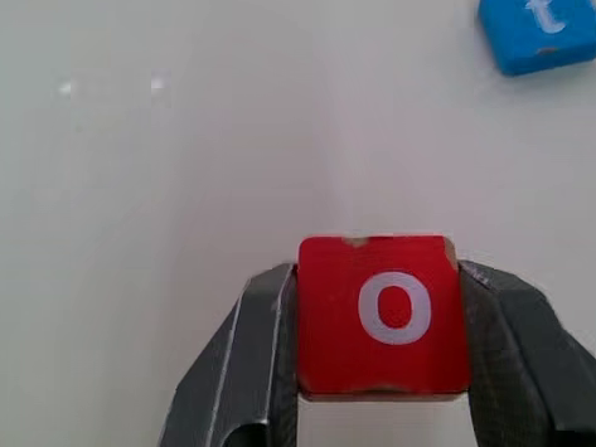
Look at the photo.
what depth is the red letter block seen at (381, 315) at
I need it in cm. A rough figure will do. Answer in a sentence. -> The red letter block seen at (381, 315) sits about 9 cm away.
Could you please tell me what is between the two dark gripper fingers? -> A red block with a white letter on it is between the gripper fingers.
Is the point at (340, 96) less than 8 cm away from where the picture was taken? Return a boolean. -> False
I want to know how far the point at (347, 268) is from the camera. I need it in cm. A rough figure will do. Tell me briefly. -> Estimated at 9 cm.
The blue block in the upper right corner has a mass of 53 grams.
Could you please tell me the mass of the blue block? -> The blue block has a mass of 53 grams.
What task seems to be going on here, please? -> The gripper seems to be picking up or placing a lettered block on a pale surface.
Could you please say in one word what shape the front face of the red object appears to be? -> Square
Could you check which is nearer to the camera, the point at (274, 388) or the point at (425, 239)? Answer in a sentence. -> The point at (274, 388) is closest.
